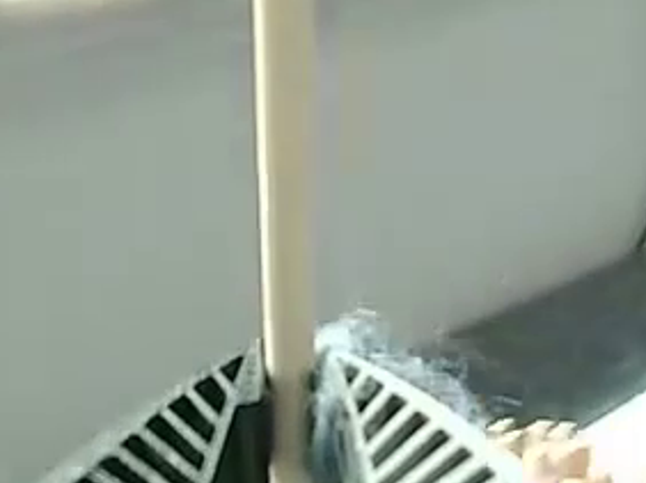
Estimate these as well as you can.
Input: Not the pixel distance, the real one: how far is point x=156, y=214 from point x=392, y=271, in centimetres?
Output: 16.1 cm
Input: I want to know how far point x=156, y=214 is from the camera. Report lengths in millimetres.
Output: 464 mm
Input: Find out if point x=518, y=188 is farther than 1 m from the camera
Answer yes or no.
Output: No
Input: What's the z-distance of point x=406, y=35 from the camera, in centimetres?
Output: 50.3 cm
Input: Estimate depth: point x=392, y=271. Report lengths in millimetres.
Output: 574 mm
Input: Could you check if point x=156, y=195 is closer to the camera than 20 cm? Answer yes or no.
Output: No
